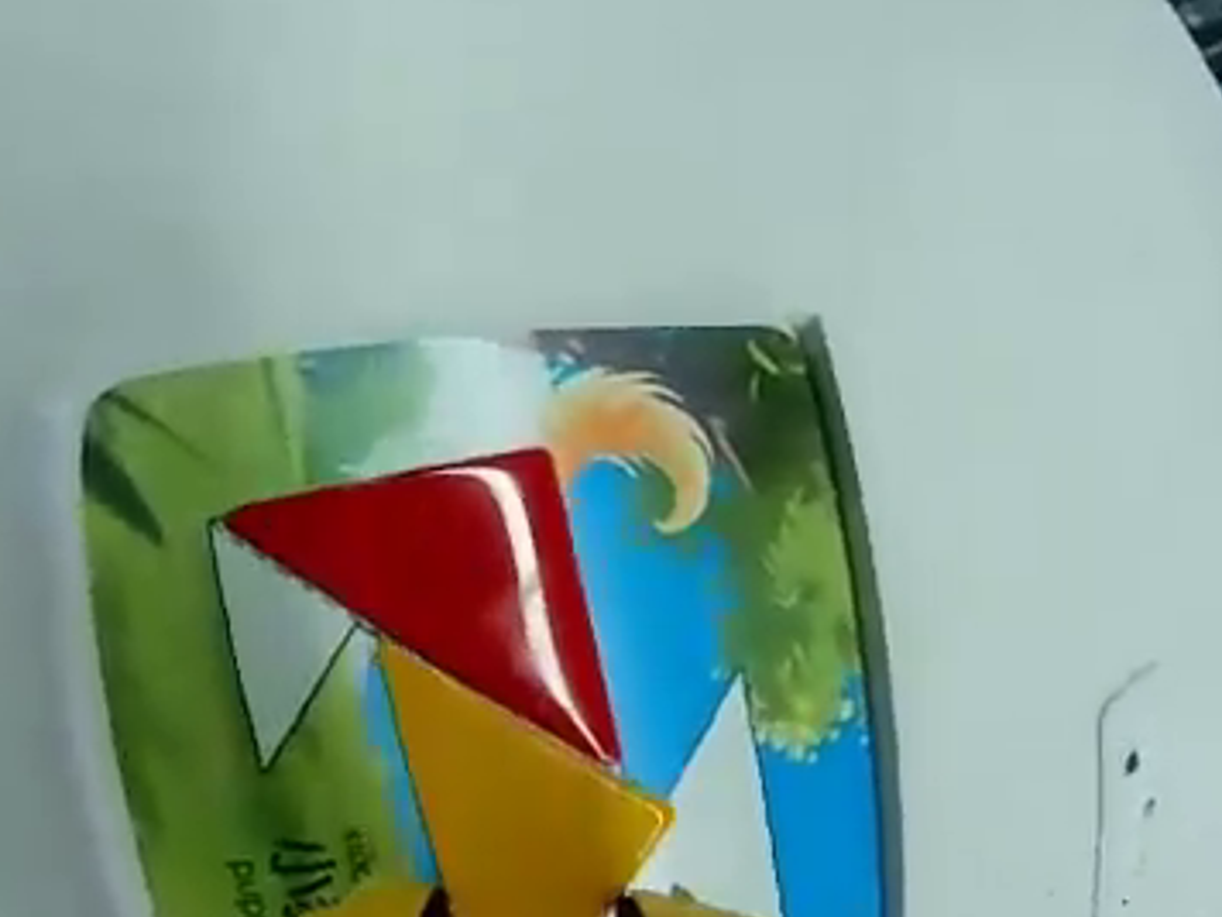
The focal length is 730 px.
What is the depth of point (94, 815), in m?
0.107
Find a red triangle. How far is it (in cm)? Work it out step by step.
Location: (454, 561)
Edge pixels: (415, 651), (535, 451)
Span in the image = √((535 − 415)² + (651 − 451)²) = 233 px
Real span ≈ 4.3 cm
Depth = focal length × real span / span in the image = 730 × 4.3 / 233 = 13.5 cm
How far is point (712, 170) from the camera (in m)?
0.171
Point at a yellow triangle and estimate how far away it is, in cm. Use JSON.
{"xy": [537, 836], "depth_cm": 12.1}
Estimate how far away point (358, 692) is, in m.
0.123
